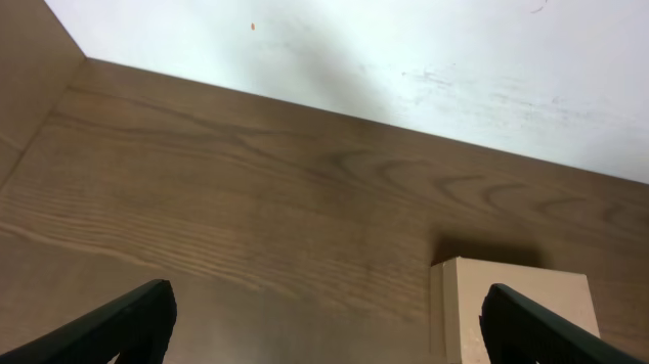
If I'm looking through this camera, how far away is the point at (327,168) in mm? Digits only. -> 616
What's the depth to the point at (448,97) in mm? Digits only. -> 563
How much distance lies between the point at (327,168) and the point at (465,211), point to point in mm? Digits only. -> 265
What is the depth value of the point at (465,211) in mm? Digits only. -> 605
How far does the camera sit from the point at (450,47) in mm? Digits only. -> 469
